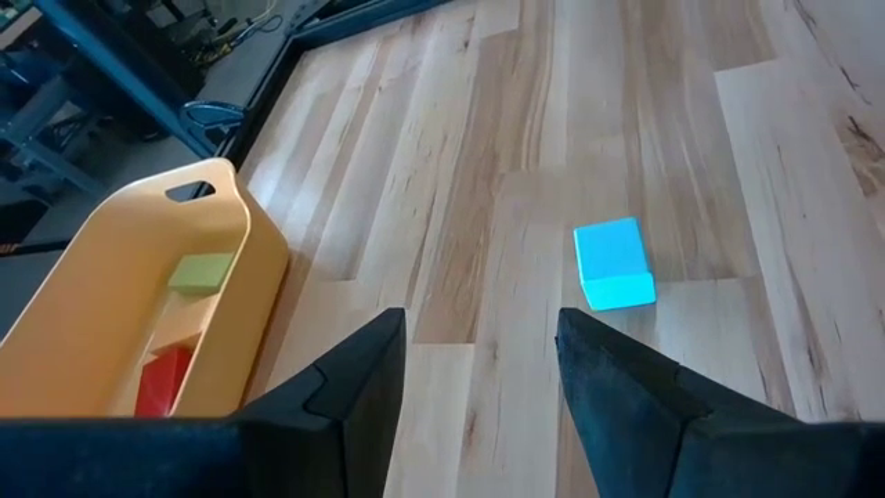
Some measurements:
1.6 cm of clearance, enough for the light-blue cube?
[1] No [2] Yes
[1]

The light-blue cube — how long is it?
[1] 4 cm [2] 6 cm [3] 3 cm [4] 2 cm
[1]

depth of the light-blue cube
[1] 19 cm [2] 30 cm
[1]

